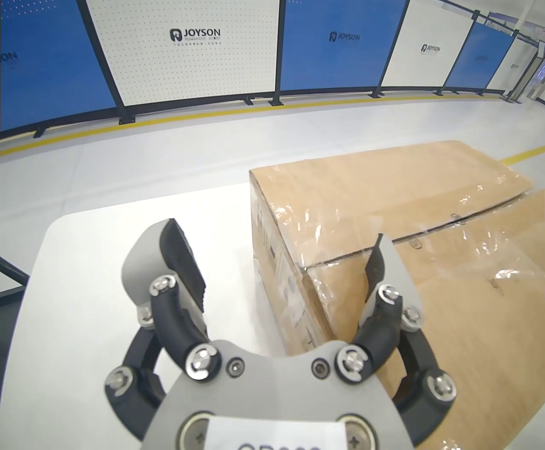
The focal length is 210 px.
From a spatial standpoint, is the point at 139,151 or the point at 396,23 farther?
the point at 396,23

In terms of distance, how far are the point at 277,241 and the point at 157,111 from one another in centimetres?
234.1

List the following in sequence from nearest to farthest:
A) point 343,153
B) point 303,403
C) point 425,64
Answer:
point 303,403
point 343,153
point 425,64

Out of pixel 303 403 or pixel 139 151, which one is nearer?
pixel 303 403

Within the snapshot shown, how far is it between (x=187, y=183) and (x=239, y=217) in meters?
1.141

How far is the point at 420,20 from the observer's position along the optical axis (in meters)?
2.150

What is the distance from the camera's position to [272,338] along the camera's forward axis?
252mm

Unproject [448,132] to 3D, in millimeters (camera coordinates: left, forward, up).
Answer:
(-1896, 2157, 1030)

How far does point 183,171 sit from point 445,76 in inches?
160.63

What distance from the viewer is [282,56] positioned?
197.9 cm

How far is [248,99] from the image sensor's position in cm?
216.9

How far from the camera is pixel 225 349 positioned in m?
0.064

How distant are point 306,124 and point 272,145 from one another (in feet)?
1.829

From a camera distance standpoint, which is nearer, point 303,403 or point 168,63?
point 303,403

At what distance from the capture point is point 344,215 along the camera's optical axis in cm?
16.1

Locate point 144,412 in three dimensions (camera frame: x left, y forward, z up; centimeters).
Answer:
(4.3, 6.0, -6.0)

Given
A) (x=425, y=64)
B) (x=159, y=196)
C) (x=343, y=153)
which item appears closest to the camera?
(x=159, y=196)

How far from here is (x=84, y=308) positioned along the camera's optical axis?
0.253m

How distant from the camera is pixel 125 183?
1294mm

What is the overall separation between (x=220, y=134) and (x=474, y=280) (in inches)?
76.20

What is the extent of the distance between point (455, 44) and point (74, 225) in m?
4.438

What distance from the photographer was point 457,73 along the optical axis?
9.517 feet

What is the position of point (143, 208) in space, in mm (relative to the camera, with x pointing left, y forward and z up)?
(247, 365, 31)
